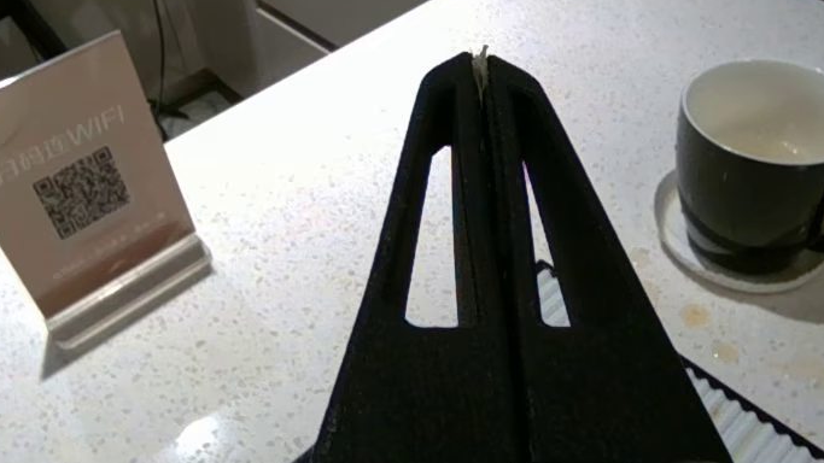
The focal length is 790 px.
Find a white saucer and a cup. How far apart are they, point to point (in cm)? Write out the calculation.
White saucer: at (761, 285), depth ≈ 43.4 cm
Cup: at (772, 118), depth ≈ 43.6 cm
Gap across the image ≈ 9.2 cm
Depth gap = 43.6 - 43.4 = 0.2 cm
Total distance = √(gap across the image² + depth gap²) = √(9.2² + 0.2²) = 9.2 cm
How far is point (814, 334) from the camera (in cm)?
41.5
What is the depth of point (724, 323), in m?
0.425
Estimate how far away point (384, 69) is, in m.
0.635
